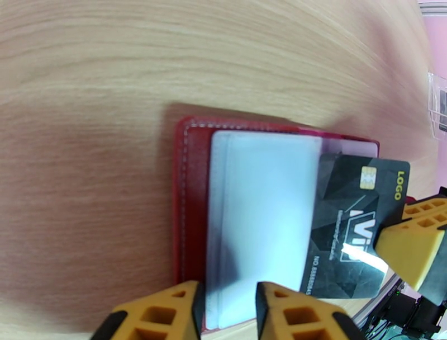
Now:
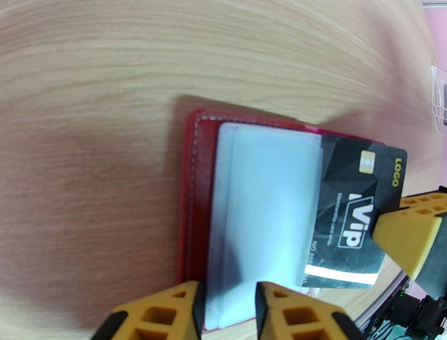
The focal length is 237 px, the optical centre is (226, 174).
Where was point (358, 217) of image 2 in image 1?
moved
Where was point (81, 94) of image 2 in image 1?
[124, 68]
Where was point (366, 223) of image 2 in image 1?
moved
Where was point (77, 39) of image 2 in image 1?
[122, 18]
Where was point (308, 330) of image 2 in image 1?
on the gripper
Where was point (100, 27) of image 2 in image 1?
[144, 10]
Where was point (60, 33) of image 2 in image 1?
[104, 10]
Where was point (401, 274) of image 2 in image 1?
[396, 273]
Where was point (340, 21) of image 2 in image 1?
[347, 26]
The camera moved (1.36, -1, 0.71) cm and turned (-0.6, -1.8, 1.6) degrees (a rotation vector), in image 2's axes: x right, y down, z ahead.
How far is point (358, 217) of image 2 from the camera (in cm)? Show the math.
In image 1: it moved, so can't triangulate
Depth by eye ≈ 10.8 cm
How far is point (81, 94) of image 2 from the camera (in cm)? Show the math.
In image 1: (124, 68)
Lens distortion: too large to triangulate
Depth by eye ≈ 6.2 cm
